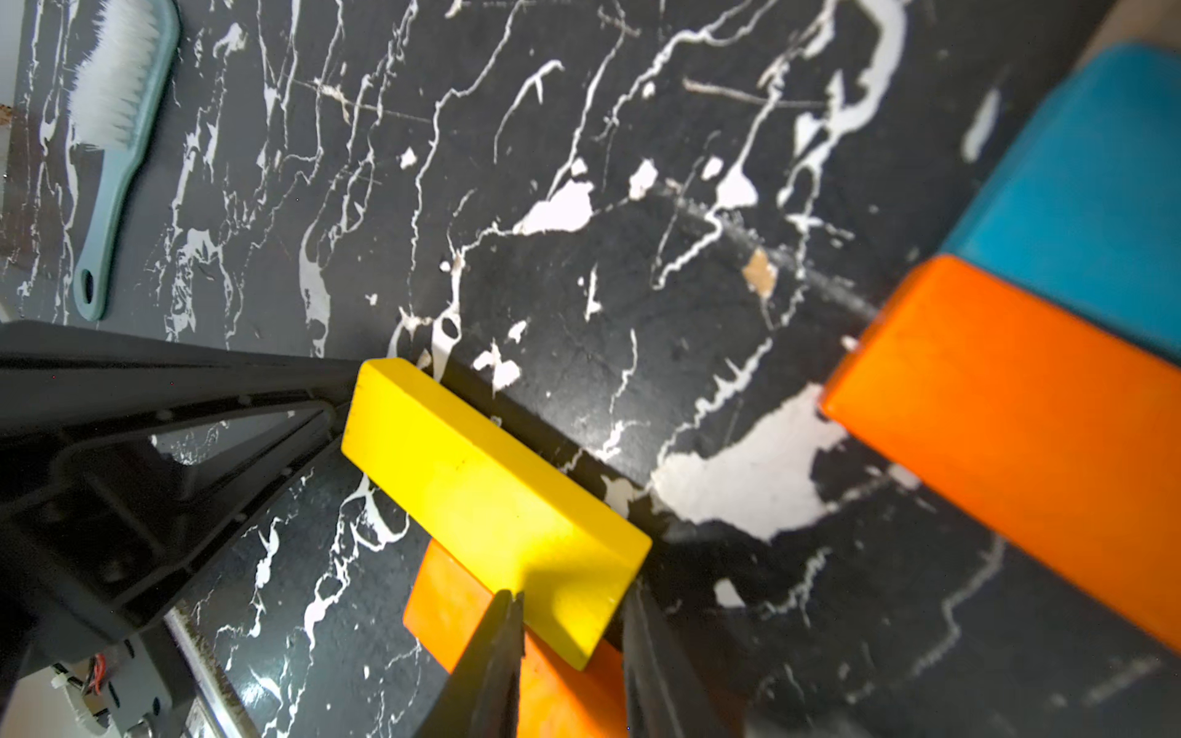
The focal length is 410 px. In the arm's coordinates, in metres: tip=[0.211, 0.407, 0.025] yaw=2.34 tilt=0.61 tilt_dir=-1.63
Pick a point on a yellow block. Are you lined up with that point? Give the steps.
Yellow block: pixel (493, 505)
Going straight down, the gripper lands at: (576, 609)
Offset right in the picture: about -0.015 m
Offset up in the picture: about 0.024 m
Picture right, in the arm's axes = (cos(yaw), sin(yaw)) = (cos(2.34), sin(2.34)) = (-0.696, 0.718)
Picture up, in the arm's axes = (-sin(yaw), cos(yaw)) = (-0.718, -0.696)
Move = offset right * picture right + offset up * picture up = -0.015 * (-0.696, 0.718) + 0.024 * (-0.718, -0.696) = (-0.007, -0.027) m
Target = tip + move = (0.211, 0.407) + (-0.007, -0.027) = (0.204, 0.380) m
Length of the move = sqrt((-0.007)^2 + (-0.027)^2) = 0.028 m
Lined up (within 0.02 m)? 0.028 >= 0.02, so no
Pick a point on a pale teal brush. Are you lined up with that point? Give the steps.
Pale teal brush: pixel (122, 128)
Going straight down, the gripper lands at: (576, 609)
Offset right in the picture: about -0.222 m
Offset up in the picture: about 0.149 m
Picture right, in the arm's axes = (cos(yaw), sin(yaw)) = (cos(2.34), sin(2.34)) = (-0.696, 0.718)
Picture up, in the arm's axes = (-sin(yaw), cos(yaw)) = (-0.718, -0.696)
Move = offset right * picture right + offset up * picture up = -0.222 * (-0.696, 0.718) + 0.149 * (-0.718, -0.696) = (0.048, -0.263) m
Target = tip + move = (0.211, 0.407) + (0.048, -0.263) = (0.259, 0.144) m
Length of the move = sqrt(0.048^2 + (-0.263)^2) = 0.267 m
Lined up (within 0.02 m)? 0.267 >= 0.02, so no
